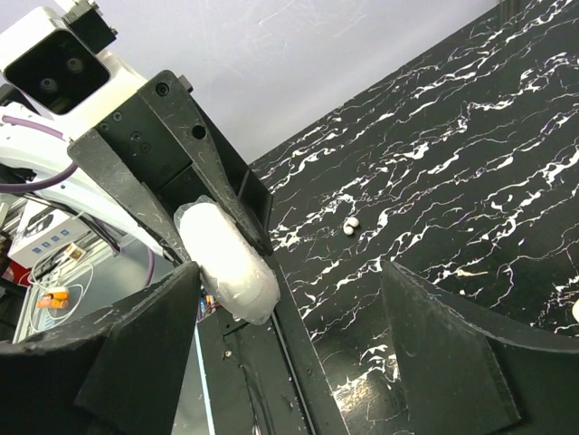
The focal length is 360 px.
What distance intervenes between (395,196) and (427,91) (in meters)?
0.251

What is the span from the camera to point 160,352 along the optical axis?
4.08 inches

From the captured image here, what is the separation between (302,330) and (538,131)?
443 mm

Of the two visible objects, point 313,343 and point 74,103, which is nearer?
point 74,103

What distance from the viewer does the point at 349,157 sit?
65.0cm

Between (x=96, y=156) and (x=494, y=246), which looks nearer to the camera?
(x=96, y=156)

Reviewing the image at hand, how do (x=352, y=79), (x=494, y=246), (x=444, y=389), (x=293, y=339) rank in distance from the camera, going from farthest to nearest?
(x=352, y=79)
(x=293, y=339)
(x=494, y=246)
(x=444, y=389)

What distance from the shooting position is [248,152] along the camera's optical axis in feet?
2.603

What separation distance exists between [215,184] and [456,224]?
396 mm

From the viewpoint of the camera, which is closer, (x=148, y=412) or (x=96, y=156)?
(x=148, y=412)

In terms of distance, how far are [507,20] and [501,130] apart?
0.304 metres

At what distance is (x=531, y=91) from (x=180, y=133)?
59.0 cm

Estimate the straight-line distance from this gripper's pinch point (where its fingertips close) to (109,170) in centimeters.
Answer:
12.0

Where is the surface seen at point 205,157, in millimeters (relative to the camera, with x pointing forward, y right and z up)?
(191, -47, 34)

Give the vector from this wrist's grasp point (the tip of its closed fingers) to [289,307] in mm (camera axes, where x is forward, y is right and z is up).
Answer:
(374, -3, -108)

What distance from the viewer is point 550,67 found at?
22.26 inches

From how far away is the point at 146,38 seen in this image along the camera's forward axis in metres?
0.608

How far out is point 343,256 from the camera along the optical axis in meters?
0.530

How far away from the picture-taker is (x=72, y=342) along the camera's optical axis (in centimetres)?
6.7

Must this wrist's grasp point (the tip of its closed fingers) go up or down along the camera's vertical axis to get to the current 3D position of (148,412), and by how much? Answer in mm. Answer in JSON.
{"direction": "down", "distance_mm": 33}

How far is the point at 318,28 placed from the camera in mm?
683

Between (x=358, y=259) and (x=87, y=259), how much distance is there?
671 mm

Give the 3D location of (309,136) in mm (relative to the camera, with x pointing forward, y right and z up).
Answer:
(741, 35, 177)

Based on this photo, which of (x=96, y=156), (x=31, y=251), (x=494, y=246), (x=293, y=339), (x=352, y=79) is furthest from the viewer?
(x=31, y=251)

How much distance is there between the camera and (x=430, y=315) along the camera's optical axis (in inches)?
3.71

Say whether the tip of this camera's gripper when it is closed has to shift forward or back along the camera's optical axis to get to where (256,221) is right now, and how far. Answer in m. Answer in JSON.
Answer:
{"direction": "forward", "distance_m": 0.043}

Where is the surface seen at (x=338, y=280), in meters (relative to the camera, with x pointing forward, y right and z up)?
(0.510, 0.066, -0.085)
